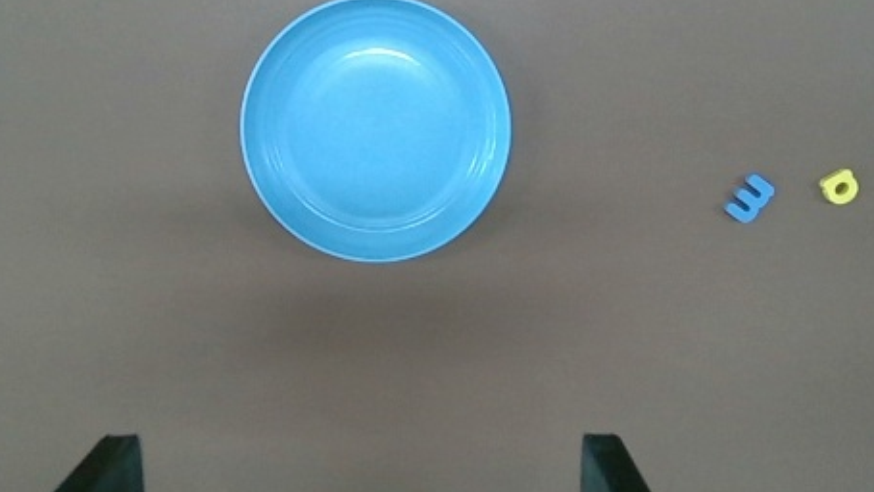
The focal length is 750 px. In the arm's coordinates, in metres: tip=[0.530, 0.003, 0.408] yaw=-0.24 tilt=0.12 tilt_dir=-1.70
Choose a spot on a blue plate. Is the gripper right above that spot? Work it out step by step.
Blue plate: pixel (377, 122)
Spot straight below the gripper: (390, 141)
Offset right in the picture ≈ -0.010 m
Offset up in the picture ≈ 0.015 m
Picture right, in the arm's axes = (cos(yaw), sin(yaw)) = (cos(-0.24), sin(-0.24)) = (0.971, -0.238)
Picture up, in the arm's axes = (-sin(yaw), cos(yaw)) = (0.238, 0.971)
Move = offset right × picture right + offset up × picture up = -0.010 × (0.971, -0.238) + 0.015 × (0.238, 0.971) = (-0.006, 0.017) m
Target = tip + move = (0.530, 0.003) + (-0.006, 0.017) = (0.524, 0.020) m
Distance to move = √((-0.006)² + 0.017²) = 0.018 m
Lined up (within 0.02 m)? 0.018 < 0.02, so yes
